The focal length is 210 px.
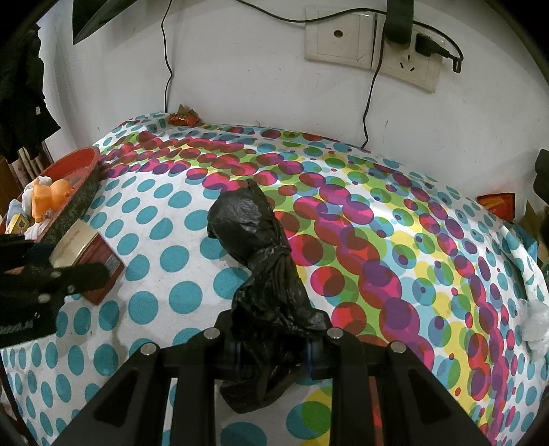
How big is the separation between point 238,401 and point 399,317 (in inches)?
4.44

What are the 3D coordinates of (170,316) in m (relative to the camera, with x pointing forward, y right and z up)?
(0.119, -0.065, -0.052)

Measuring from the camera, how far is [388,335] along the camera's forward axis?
0.359 ft

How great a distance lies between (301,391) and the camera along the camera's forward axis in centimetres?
9.2

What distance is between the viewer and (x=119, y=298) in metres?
0.124

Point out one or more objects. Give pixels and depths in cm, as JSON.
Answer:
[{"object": "crumpled black plastic bag", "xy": [260, 260], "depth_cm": 10.2}]

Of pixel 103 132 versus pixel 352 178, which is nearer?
pixel 352 178

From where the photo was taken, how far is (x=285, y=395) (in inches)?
3.58

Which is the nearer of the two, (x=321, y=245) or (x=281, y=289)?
(x=281, y=289)

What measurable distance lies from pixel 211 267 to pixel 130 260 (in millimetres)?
74

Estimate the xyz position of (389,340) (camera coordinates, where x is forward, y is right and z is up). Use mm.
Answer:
(107, 76, -66)

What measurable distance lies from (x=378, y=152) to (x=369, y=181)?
82 millimetres

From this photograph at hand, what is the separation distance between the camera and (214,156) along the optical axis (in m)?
0.246

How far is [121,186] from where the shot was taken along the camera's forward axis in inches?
8.52

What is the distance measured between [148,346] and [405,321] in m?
0.148

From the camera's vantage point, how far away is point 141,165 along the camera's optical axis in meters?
0.245

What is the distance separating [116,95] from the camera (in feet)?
1.169

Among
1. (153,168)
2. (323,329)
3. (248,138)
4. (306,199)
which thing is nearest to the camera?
(323,329)
